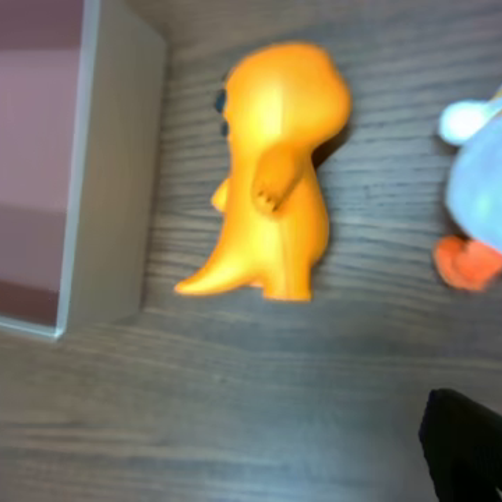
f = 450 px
remaining stroke from the fingertips to the orange toy located at (286,110): 6.3 inches
sideways and up-down gripper shift to the orange toy located at (286,110): 1.6 inches right, 1.6 inches up
